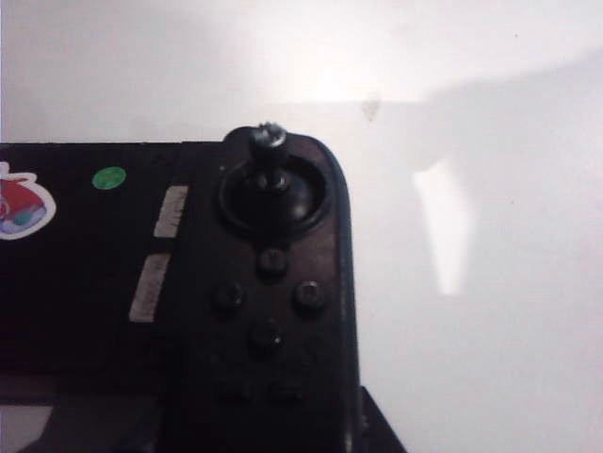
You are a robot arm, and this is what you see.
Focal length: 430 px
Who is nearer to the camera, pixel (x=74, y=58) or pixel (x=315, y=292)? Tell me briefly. The nearer one is pixel (x=315, y=292).
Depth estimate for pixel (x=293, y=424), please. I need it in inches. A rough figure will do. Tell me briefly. The camera is 3 inches from pixel (x=293, y=424).
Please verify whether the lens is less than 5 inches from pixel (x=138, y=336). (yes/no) yes
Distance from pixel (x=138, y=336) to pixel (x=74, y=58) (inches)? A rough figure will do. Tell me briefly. I get 6 inches.
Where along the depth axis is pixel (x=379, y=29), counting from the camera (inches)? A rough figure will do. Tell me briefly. Maybe 8 inches.
